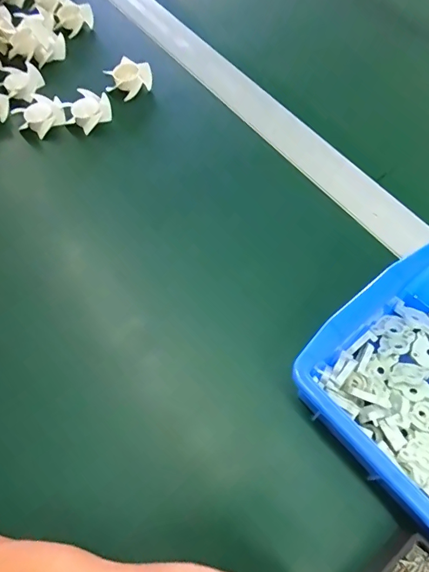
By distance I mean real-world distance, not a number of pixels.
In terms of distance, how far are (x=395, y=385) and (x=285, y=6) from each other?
1273 mm

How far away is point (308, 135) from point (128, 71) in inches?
7.39

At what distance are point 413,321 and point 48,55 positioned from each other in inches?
16.66

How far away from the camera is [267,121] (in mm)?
432

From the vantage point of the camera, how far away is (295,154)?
0.42 m

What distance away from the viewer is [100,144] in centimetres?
41.2

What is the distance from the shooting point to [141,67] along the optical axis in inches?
16.18

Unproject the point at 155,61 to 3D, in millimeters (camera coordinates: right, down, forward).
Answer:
(-59, -223, 421)

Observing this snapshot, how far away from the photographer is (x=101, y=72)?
0.43 m

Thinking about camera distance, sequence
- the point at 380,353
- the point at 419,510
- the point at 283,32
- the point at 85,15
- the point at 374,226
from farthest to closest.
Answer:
the point at 283,32
the point at 85,15
the point at 374,226
the point at 380,353
the point at 419,510

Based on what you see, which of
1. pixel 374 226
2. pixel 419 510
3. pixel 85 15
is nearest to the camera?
pixel 419 510

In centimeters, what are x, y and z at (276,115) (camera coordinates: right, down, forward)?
(6.4, -17.4, 43.3)

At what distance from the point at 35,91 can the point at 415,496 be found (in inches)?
18.27

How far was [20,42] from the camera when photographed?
41.4 centimetres

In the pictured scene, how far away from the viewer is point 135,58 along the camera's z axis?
0.42 metres

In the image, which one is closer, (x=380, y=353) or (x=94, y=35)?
(x=380, y=353)

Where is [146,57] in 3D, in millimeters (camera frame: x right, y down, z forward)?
(-68, -229, 422)

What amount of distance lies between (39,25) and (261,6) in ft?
3.24

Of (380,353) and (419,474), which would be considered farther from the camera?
(380,353)

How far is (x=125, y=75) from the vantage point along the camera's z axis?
0.41 m

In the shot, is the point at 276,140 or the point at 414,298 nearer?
the point at 414,298

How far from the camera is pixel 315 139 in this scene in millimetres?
428
